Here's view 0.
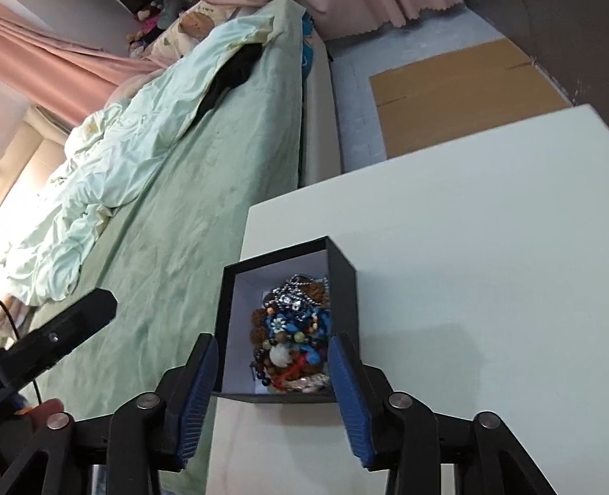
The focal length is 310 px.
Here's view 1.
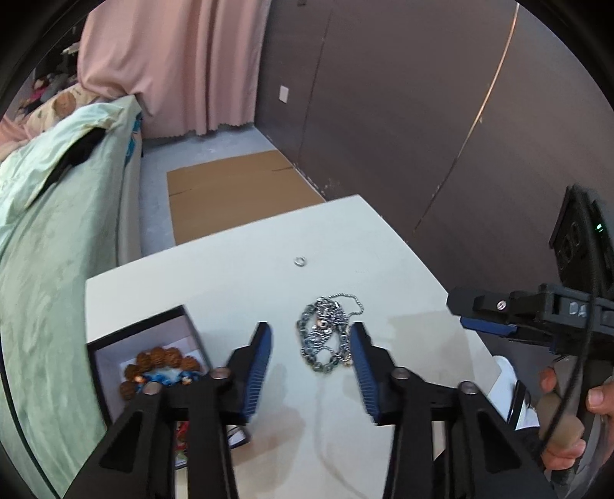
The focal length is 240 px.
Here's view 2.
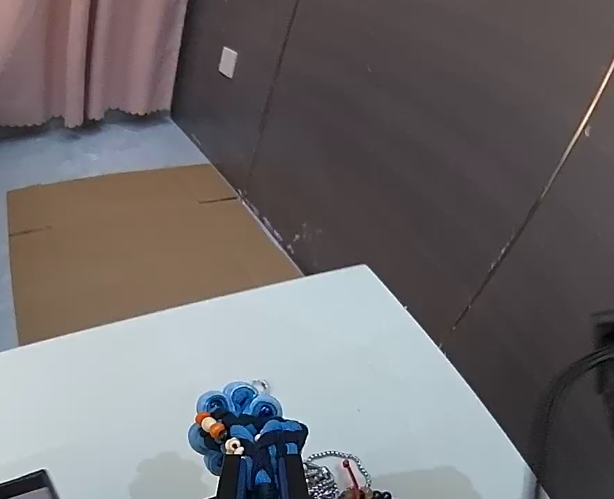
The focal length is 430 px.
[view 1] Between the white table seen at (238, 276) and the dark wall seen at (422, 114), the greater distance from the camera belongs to the dark wall.
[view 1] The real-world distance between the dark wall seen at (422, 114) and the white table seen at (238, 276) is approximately 65 cm.
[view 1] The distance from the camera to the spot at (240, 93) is 116 cm.
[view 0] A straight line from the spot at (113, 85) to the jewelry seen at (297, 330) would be 208 cm long.
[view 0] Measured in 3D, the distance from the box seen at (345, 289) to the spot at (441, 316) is 8 cm.
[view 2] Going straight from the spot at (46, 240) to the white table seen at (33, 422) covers 90 cm.
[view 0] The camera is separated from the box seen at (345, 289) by 23 cm.
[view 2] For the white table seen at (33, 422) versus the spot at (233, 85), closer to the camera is the white table seen at (33, 422).
